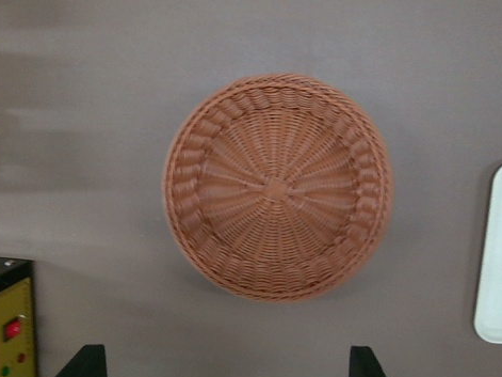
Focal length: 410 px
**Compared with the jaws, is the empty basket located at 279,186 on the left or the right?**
right

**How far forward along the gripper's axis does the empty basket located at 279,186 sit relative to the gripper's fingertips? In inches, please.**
16.2

